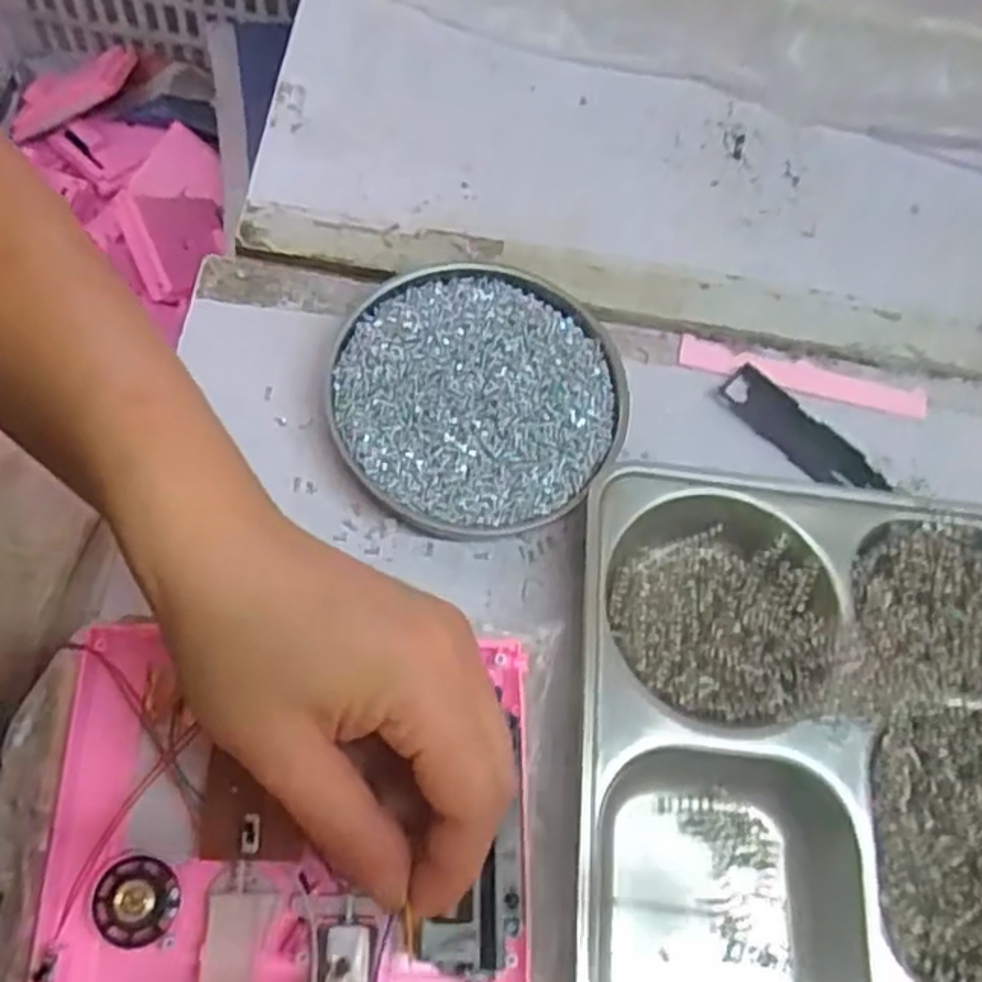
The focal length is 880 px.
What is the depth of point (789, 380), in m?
0.44
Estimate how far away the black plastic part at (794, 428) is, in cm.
43.0
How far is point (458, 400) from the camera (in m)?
0.40
